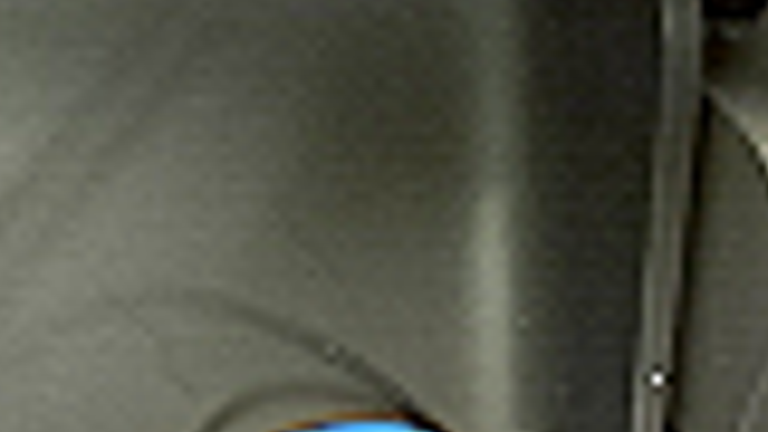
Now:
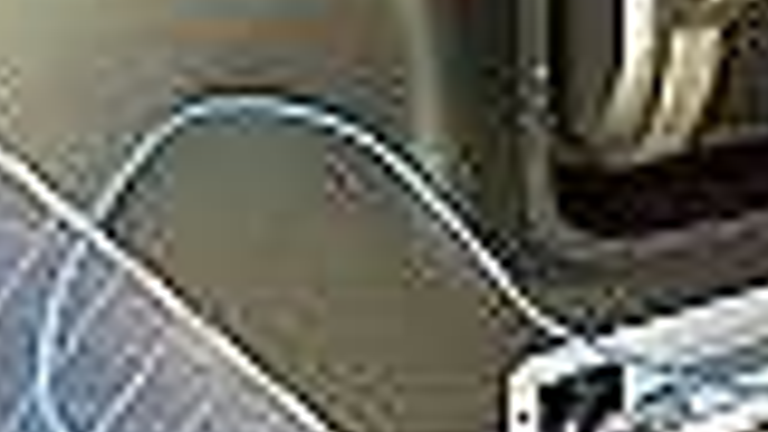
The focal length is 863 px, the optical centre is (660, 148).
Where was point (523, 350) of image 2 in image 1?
out of view
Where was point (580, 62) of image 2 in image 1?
[720, 381]
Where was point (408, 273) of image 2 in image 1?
out of view
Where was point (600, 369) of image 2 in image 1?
out of view
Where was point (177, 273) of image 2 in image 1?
out of view
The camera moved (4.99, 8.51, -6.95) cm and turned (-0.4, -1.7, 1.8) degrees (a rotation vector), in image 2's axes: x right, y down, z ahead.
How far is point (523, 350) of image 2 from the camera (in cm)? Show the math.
Match in image 1: out of view, so can't triangulate
Depth ≈ 36.3 cm
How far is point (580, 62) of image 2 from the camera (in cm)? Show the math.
Match in image 1: (720, 381)
Lens distortion: small
Without the rotation = (720, 381) rotated by (0.4, 1.7, -1.8) degrees = (753, 373)
Disparity in y = 373 - 62 = 311 px
Pixels from centre = 373 - 148 = 225 px
Depth = (focal length · move down - pixels from centre · move ahead) / disparity = (863 · 8.51 - 225 · (-6.95)) / 311 = (7344.13 - (-1563.75)) / 311 = 8907.88 / 311 = 28.6 cm
